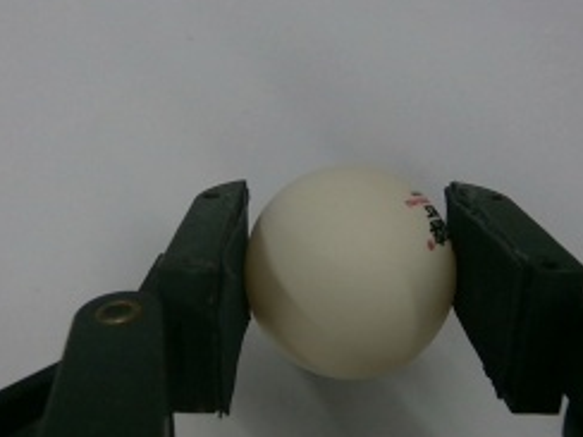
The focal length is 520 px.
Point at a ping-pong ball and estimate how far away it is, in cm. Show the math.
Location: (350, 254)
Edges: (351, 168), (351, 378)
Size in pixels = 378 - 168 = 210 px
Actual size ≈ 3.6 cm
Distance from the camera = focal length * actual size / size in pixels = 520 * 3.6 / 210 = 8.9 cm
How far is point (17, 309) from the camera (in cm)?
12.3
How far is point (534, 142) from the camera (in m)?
0.15
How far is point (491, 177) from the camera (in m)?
0.14
